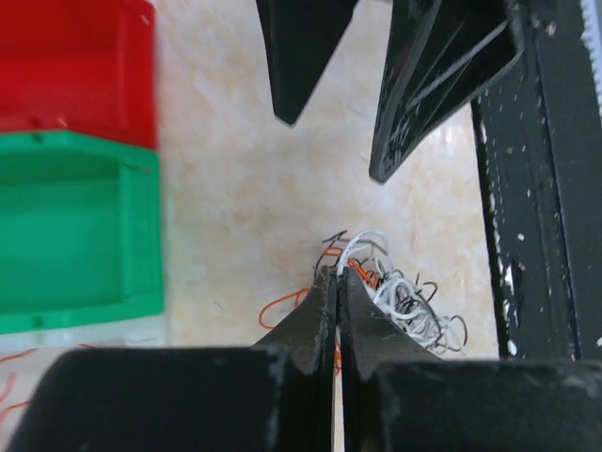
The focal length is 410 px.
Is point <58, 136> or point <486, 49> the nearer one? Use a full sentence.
Comparing how far point <58, 136> and point <486, 49> are from the camera, the nearer is point <486, 49>.
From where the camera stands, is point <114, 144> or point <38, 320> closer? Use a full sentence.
Between point <114, 144> and point <38, 320>, the one that comes first in depth is point <38, 320>.
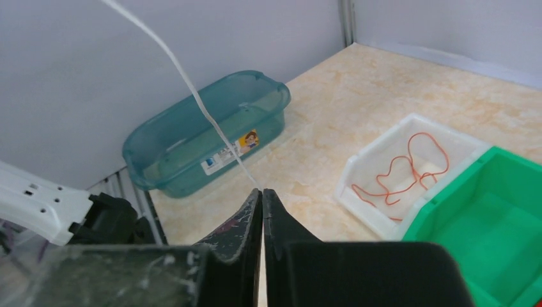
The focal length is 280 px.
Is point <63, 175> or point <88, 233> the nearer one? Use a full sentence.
Comparing how far point <63, 175> and point <88, 233> are from the camera, the nearer is point <88, 233>.
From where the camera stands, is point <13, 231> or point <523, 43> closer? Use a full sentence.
Between point <13, 231> and point <523, 43>, the one that comes first in depth is point <523, 43>.
